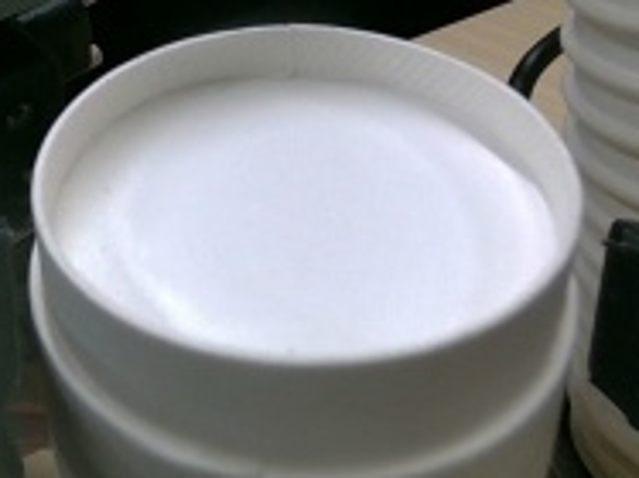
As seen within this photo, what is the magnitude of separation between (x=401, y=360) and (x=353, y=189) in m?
0.023

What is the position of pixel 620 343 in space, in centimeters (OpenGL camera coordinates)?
(3.7, -1.3, -9.6)

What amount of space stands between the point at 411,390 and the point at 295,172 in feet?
0.098

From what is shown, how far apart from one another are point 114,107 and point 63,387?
3.8 centimetres

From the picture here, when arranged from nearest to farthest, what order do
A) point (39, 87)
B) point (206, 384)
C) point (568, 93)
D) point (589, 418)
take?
point (206, 384) → point (39, 87) → point (568, 93) → point (589, 418)

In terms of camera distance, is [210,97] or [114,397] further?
[210,97]

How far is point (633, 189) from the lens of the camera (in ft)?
0.534

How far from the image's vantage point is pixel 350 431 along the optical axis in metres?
0.089

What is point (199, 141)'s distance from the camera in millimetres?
97

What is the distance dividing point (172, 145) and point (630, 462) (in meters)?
0.166

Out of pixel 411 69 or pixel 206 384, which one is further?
pixel 411 69

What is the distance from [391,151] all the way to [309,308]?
2.4 centimetres

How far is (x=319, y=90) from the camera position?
10.6 centimetres

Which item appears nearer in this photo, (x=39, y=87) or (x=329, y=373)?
(x=329, y=373)

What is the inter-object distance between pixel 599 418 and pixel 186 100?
0.160 m

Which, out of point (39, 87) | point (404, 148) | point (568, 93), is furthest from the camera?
point (568, 93)

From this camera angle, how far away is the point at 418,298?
8.6cm

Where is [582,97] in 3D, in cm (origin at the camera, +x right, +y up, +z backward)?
(5.8, 3.2, -17.2)

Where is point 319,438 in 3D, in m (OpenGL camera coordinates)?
(0.000, -0.023, -0.089)

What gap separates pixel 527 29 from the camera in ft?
1.746

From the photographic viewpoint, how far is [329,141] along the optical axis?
9.7cm

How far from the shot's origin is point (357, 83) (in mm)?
107

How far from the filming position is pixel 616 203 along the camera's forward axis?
0.172 metres
